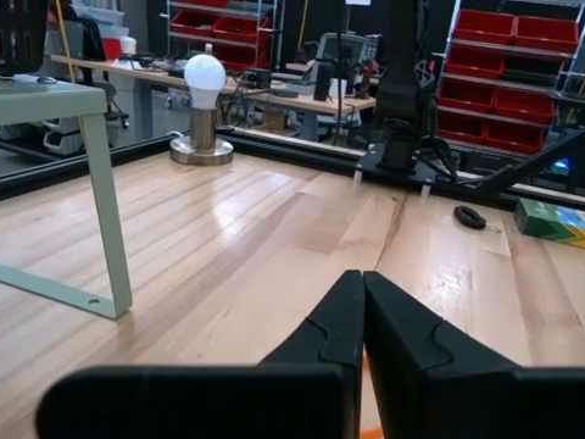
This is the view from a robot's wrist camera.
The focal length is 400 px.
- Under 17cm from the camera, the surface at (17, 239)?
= No
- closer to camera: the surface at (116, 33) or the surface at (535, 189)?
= surface at (535, 189)
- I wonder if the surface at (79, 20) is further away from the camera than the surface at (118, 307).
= Yes
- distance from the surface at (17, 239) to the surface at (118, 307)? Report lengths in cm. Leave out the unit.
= 16.2
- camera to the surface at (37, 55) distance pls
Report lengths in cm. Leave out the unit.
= 22.4
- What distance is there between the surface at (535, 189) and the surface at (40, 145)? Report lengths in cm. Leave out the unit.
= 304.6
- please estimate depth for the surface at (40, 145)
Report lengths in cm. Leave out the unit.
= 279.5
